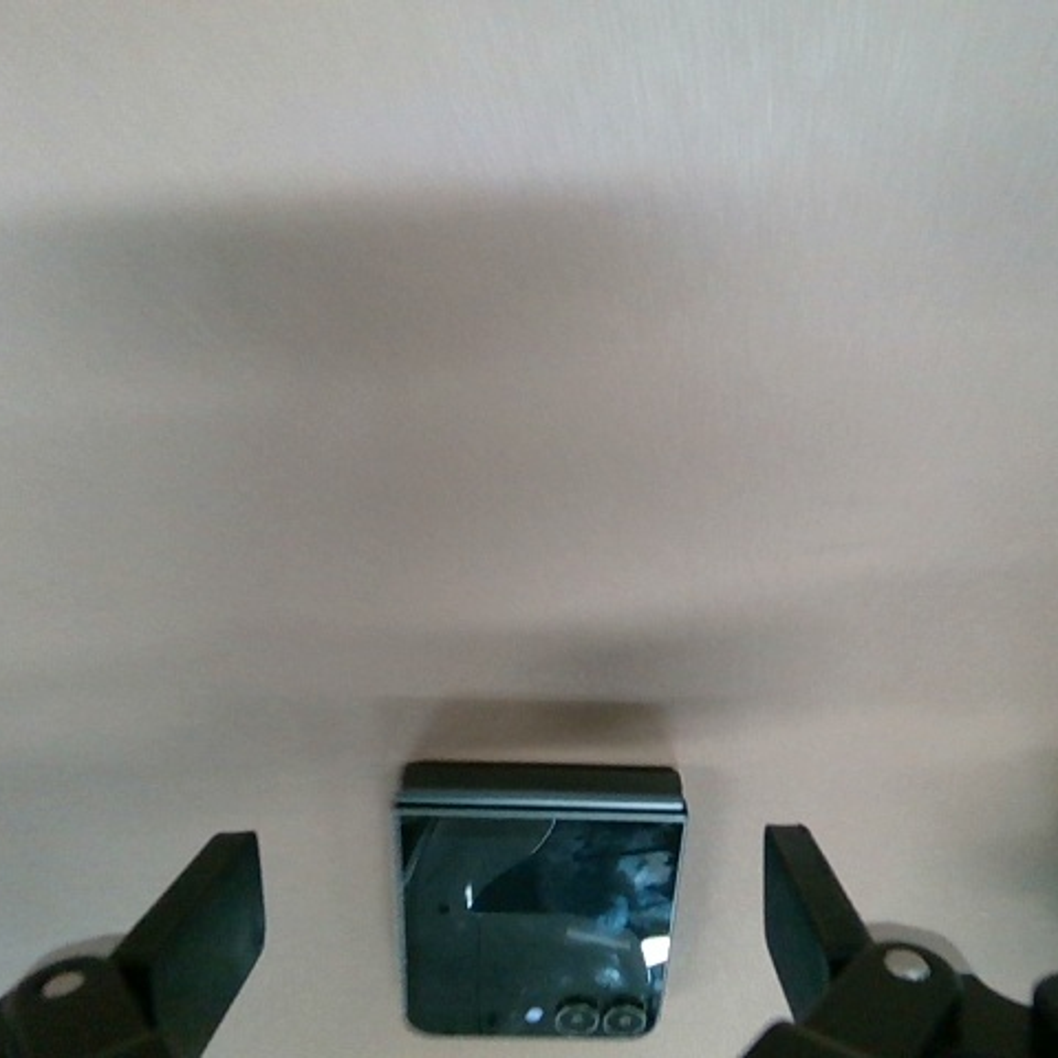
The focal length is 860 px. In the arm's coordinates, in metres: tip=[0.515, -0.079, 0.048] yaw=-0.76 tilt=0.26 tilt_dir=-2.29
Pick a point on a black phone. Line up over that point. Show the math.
Black phone: at (536, 869)
Going straight down, the gripper lands at: (521, 692)
Gap right in the picture ≈ 0.003 m
Gap up in the picture ≈ -0.041 m
Picture right, in the arm's axes = (cos(yaw), sin(yaw)) = (cos(-0.76), sin(-0.76)) = (0.725, -0.689)
Picture up, in the arm's axes = (-sin(yaw), cos(yaw)) = (0.689, 0.725)
Move = gap right × picture right + gap up × picture up = 0.003 × (0.725, -0.689) + (-0.041) × (0.689, 0.725) = (-0.026, -0.032) m
Goal = tip + move = (0.515, -0.079) + (-0.026, -0.032) = (0.489, -0.111) m
Distance to move = √((-0.026)² + (-0.032)²) = 0.041 m
Lined up before the move (within 0.02 m)? 0.041 ≥ 0.02, so no
